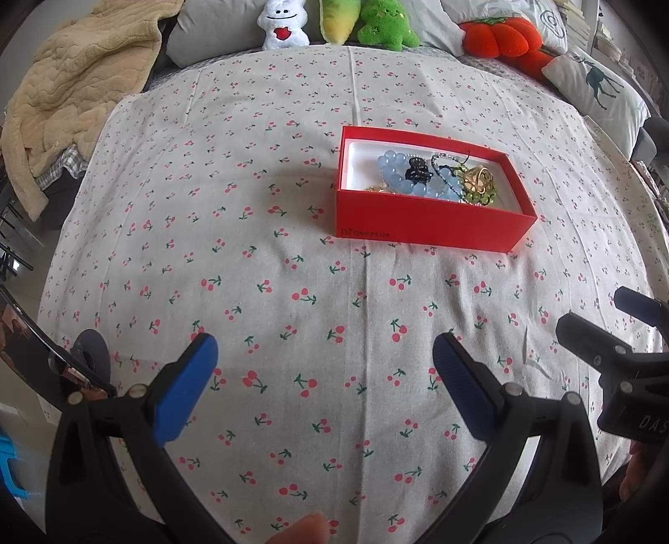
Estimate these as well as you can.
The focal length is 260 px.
Q1. Along the viewing direction, how far away is pixel (343, 275)?
A1. About 205 millimeters.

Q2. Let me know the depth of pixel (431, 332).
A2. About 179 millimeters.

Q3. With pixel (443, 268) as zero, what's the depth of pixel (305, 147)?
A3. About 77 millimeters.

Q4. hey which is further back, pixel (490, 278) or pixel (344, 411)
A4. Pixel (490, 278).

Q5. How much distance separates the camera from pixel (317, 385)?
A5. About 160 millimeters.

